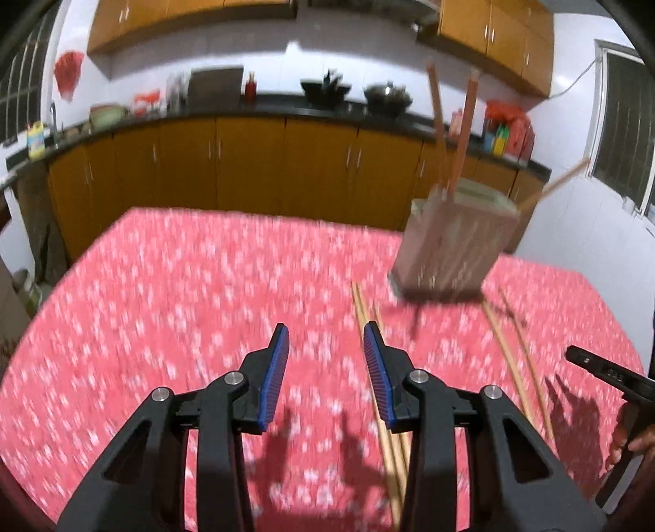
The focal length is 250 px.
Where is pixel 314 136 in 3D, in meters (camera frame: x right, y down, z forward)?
(-0.063, -0.668, 1.186)

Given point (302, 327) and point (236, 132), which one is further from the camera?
point (236, 132)

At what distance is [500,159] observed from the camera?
4.128ft

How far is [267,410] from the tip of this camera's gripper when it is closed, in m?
0.07

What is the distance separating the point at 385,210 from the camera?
1.48 m

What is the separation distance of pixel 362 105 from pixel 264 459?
6.118ft

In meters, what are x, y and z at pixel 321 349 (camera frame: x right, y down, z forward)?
(-0.005, 0.079, 0.229)

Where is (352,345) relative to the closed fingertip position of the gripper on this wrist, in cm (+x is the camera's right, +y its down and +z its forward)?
(2.5, 4.3, 10.8)

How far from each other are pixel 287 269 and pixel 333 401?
175 millimetres

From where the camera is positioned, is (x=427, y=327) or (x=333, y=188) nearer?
(x=427, y=327)

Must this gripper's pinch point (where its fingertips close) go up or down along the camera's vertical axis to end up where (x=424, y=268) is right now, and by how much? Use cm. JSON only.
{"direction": "up", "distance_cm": 3.2}

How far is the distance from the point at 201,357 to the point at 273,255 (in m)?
0.17

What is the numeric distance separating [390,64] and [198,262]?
1.90 m

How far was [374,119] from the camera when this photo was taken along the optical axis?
1193 mm

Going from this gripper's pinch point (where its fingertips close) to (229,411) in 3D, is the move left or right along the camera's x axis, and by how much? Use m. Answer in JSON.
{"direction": "left", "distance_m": 0.029}

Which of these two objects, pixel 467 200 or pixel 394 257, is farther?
pixel 394 257

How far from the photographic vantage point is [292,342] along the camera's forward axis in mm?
230

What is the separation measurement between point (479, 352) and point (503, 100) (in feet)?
7.83

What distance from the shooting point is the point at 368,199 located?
4.696 feet

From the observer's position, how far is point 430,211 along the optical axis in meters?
0.23

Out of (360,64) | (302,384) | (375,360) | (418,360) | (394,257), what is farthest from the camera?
(360,64)

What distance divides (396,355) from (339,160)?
52.38 inches

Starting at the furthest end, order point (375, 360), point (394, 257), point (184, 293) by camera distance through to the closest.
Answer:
point (394, 257)
point (184, 293)
point (375, 360)

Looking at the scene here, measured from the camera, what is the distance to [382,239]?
0.41 meters

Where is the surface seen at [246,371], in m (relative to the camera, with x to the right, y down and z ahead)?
(-0.029, 0.038, 0.082)

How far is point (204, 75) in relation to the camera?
1.26 meters

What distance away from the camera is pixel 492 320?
0.933 feet
